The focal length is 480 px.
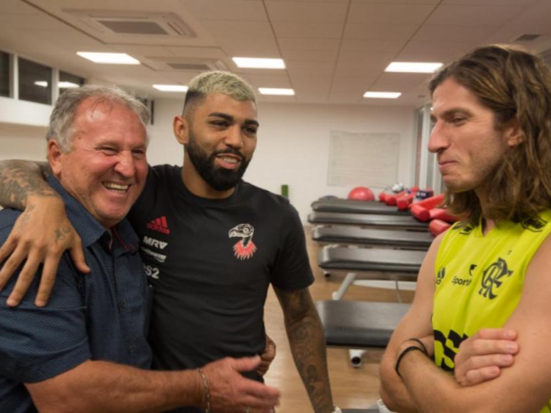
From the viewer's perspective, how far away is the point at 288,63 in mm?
6256

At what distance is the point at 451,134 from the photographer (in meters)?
1.12

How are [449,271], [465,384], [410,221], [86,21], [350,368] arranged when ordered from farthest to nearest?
[410,221], [86,21], [350,368], [449,271], [465,384]

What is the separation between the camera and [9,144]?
285 inches

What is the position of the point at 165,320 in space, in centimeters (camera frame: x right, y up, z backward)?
(-33, -35, -148)

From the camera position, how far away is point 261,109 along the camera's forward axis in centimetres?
1115

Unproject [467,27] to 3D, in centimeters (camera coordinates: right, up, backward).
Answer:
(172, 159, -425)

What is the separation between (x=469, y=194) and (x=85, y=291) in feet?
3.43

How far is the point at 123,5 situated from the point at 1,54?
10.9ft

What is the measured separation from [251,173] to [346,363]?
8027mm

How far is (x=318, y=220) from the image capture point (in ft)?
21.6

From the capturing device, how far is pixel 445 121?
115cm

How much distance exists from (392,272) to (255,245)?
2.56 metres

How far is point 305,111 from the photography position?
11.2 metres

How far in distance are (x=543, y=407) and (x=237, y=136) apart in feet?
3.64

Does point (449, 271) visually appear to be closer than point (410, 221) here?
Yes

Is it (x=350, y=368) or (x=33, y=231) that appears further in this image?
(x=350, y=368)

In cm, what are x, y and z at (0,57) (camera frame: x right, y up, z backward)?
(-358, 194, -644)

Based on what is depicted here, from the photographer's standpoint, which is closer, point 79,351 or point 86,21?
point 79,351

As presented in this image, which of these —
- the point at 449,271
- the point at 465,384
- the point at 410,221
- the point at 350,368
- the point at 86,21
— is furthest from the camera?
the point at 410,221

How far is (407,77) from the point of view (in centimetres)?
682

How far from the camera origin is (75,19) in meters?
4.56

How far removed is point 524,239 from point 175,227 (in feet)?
3.27
